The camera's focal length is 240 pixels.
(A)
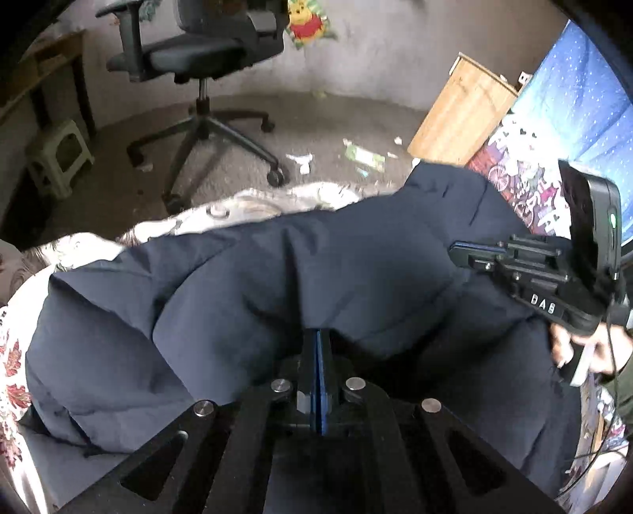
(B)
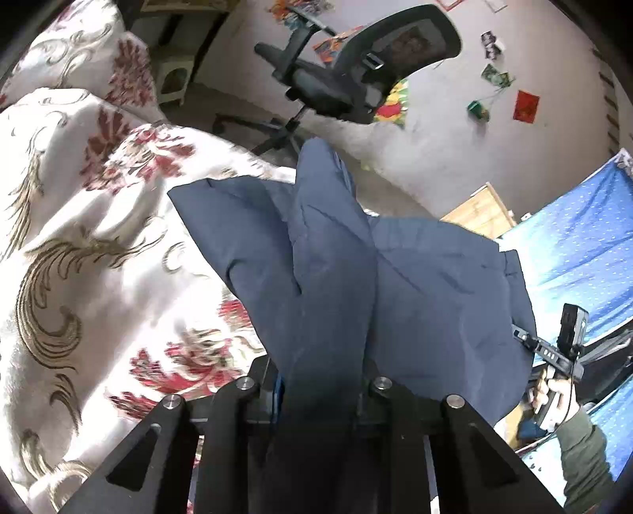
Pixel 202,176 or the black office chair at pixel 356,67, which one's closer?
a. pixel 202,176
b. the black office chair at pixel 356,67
a

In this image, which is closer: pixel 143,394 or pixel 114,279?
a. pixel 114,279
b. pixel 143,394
b

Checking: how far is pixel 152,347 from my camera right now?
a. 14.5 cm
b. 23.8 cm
a

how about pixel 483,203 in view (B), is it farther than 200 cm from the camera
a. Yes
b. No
b

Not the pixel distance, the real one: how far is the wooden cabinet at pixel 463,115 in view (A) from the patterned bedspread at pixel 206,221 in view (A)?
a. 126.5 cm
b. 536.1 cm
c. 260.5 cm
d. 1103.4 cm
a

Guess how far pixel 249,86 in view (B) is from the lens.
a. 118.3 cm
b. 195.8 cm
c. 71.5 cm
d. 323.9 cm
a

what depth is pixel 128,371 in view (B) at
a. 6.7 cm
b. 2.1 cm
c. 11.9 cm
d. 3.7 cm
c

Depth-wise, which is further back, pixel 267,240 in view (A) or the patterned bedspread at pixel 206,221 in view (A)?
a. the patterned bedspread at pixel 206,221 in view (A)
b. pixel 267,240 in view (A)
a

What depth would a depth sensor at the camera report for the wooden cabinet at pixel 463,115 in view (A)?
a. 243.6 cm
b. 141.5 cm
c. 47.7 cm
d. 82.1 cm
d

